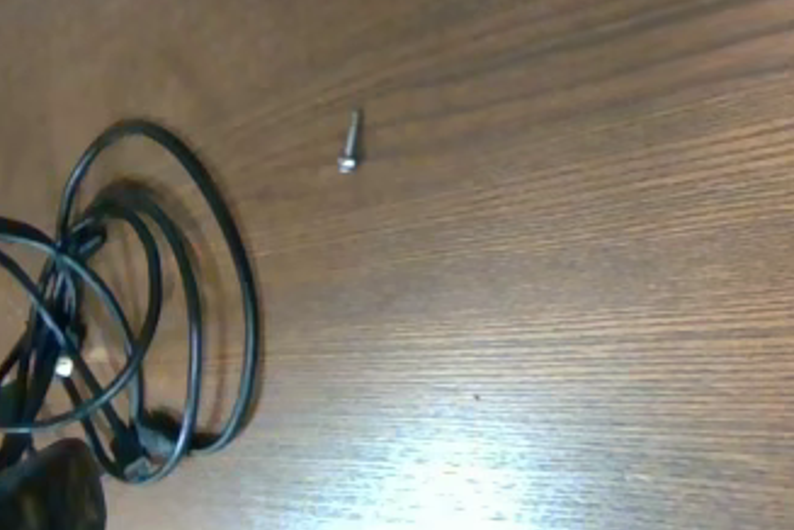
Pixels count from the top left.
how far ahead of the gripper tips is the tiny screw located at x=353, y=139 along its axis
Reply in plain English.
Around 20.8 centimetres to go.
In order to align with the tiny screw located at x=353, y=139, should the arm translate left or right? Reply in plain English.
Confirmed: left.
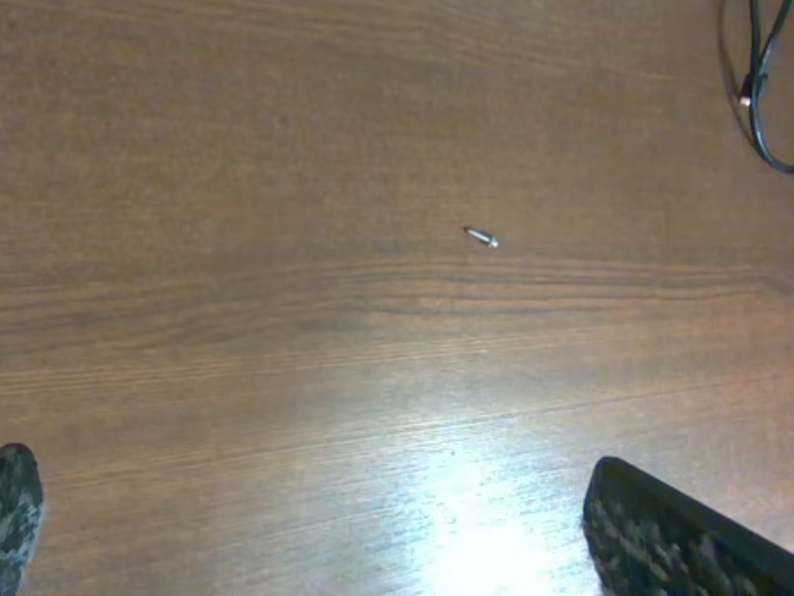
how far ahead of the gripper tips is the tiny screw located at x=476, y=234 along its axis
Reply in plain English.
Around 27.9 centimetres to go.
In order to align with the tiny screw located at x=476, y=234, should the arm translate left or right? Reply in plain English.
Confirmed: right.
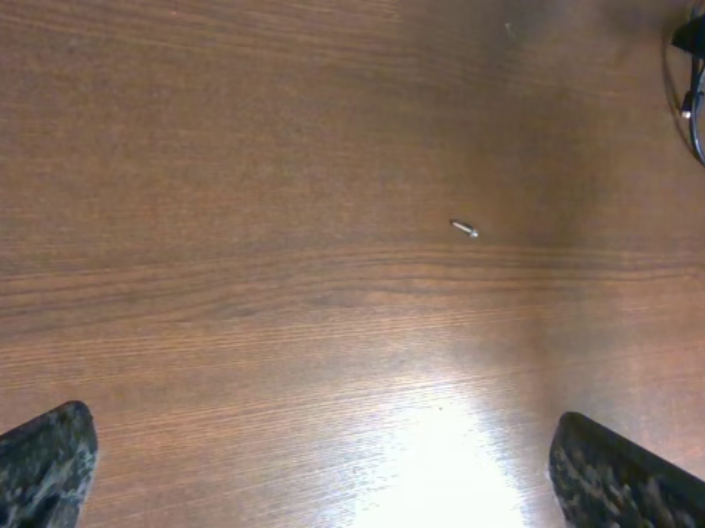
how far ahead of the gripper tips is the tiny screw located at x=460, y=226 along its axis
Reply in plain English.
Around 28.0 centimetres to go.
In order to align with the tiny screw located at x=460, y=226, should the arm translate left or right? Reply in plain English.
Confirmed: right.
